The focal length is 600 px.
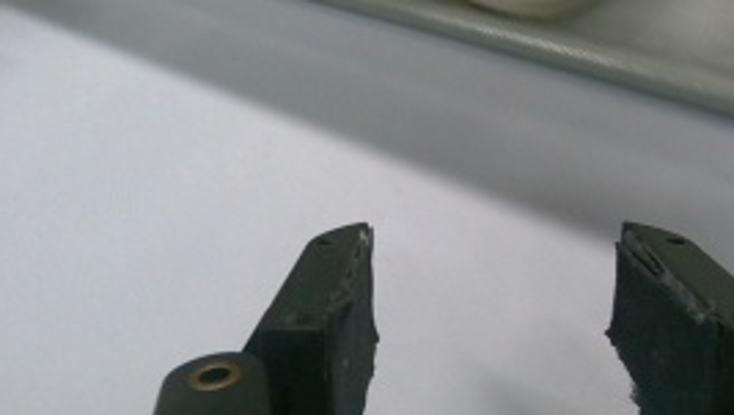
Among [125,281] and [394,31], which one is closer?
[125,281]

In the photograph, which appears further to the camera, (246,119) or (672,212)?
(246,119)

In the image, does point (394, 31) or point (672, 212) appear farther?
point (394, 31)

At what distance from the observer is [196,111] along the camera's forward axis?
226mm

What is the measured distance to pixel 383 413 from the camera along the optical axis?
0.137 metres

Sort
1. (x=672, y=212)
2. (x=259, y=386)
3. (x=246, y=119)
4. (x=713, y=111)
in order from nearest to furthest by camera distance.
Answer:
(x=259, y=386), (x=672, y=212), (x=713, y=111), (x=246, y=119)

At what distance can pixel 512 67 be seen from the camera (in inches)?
8.22

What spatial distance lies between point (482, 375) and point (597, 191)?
0.066m

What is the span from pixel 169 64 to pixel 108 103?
0.028 meters

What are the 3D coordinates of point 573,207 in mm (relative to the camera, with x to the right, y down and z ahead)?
(59, 0, 165)

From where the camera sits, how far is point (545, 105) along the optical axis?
0.194 metres

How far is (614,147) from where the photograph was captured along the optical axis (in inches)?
6.96

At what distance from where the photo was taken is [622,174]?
0.169 m

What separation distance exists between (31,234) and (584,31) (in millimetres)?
198

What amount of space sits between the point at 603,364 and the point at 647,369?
5.6cm

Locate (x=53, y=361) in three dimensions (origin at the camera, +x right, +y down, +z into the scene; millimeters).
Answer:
(-81, 41, 166)

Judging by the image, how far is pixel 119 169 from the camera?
21.3 centimetres

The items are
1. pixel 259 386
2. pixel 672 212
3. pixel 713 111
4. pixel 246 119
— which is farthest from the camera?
pixel 246 119

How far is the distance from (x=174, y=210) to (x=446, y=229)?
0.282 feet

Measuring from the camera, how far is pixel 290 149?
0.667 ft

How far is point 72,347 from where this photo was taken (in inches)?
6.61

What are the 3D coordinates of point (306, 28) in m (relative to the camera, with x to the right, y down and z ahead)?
(-0.023, -0.072, 0.249)

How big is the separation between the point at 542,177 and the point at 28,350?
150 millimetres
